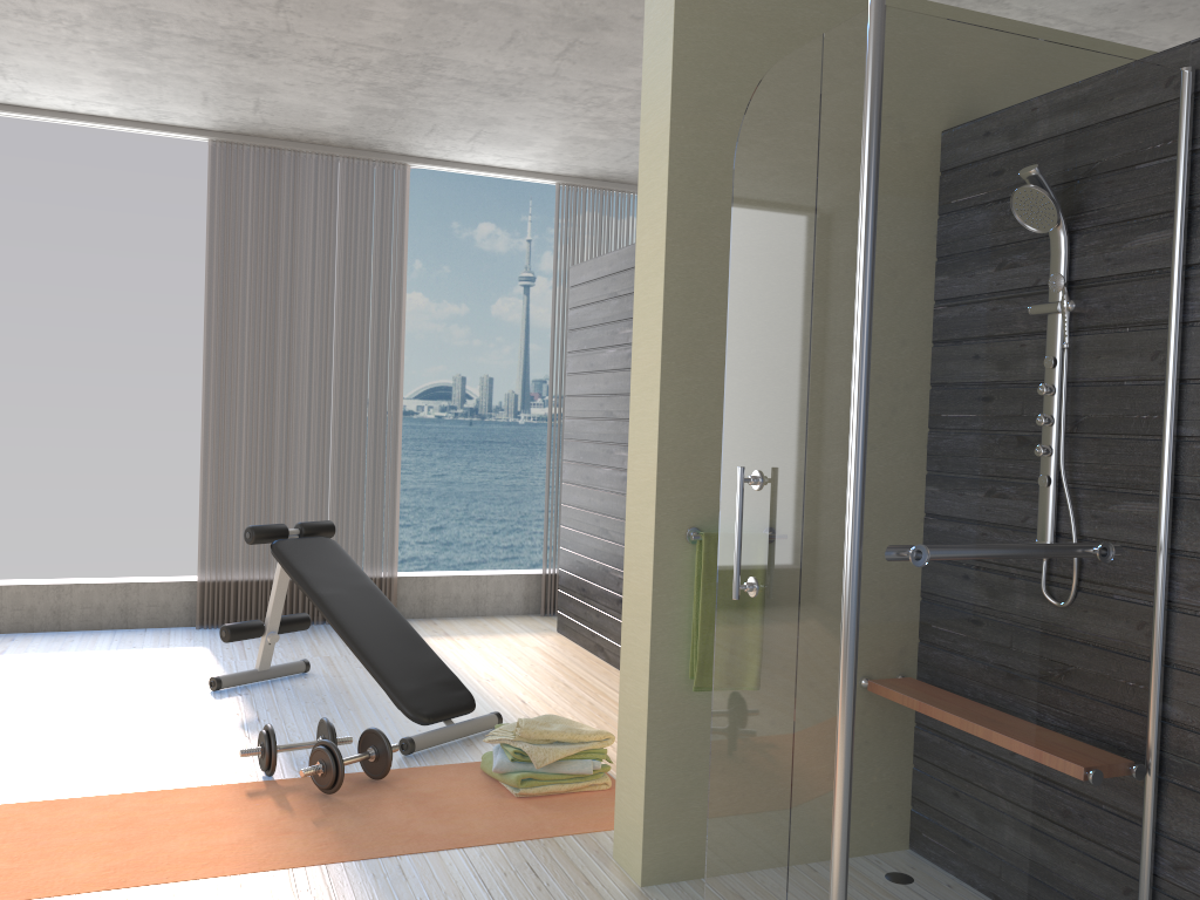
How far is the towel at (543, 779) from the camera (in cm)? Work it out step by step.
Edges: (481, 761), (607, 773)
Physical size ~ 44.3 cm
Size in pixels = sqrt((607 - 481)**2 + (773 - 761)**2) = 127 px
Focal length ~ 1040 px
Depth = focal length * physical size / size in pixels = 1040 * 44.3 / 127 = 362.8 cm
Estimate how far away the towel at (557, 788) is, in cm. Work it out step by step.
Edges: (507, 790), (613, 782)
Physical size ~ 37.0 cm
Size in pixels = sqrt((613 - 507)**2 + (790 - 782)**2) = 106 px
Depth = focal length * physical size / size in pixels = 1040 * 37.0 / 106 = 363.0 cm
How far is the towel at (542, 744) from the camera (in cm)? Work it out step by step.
Edges: (488, 743), (611, 733)
Physical size ~ 43.7 cm
Size in pixels = sqrt((611 - 488)**2 + (743 - 733)**2) = 123 px
Depth = focal length * physical size / size in pixels = 1040 * 43.7 / 123 = 369.5 cm
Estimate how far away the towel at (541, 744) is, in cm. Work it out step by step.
Edges: (484, 741), (614, 736)
Physical size ~ 45.5 cm
Size in pixels = sqrt((614 - 484)**2 + (741 - 736)**2) = 130 px
Depth = focal length * physical size / size in pixels = 1040 * 45.5 / 130 = 364.0 cm
